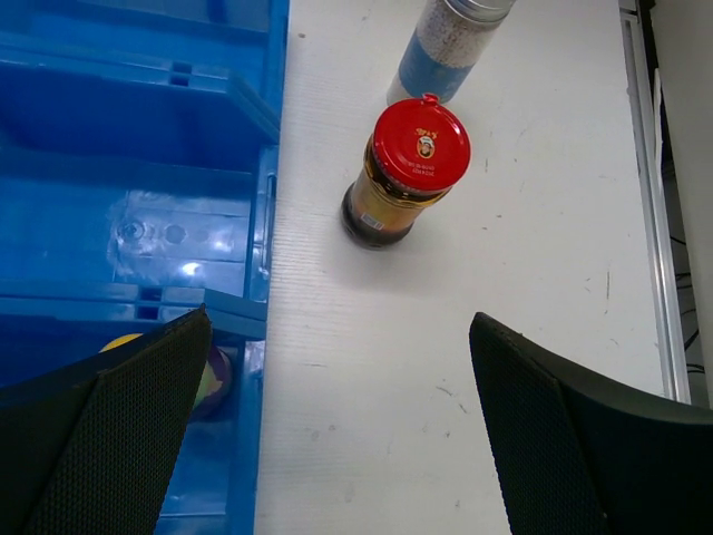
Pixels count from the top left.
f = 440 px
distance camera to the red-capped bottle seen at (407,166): 10.8 inches.
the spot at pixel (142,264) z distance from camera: 14.0 inches.
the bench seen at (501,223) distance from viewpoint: 17.1 inches.
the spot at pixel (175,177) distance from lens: 14.8 inches.
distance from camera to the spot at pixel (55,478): 3.0 inches.
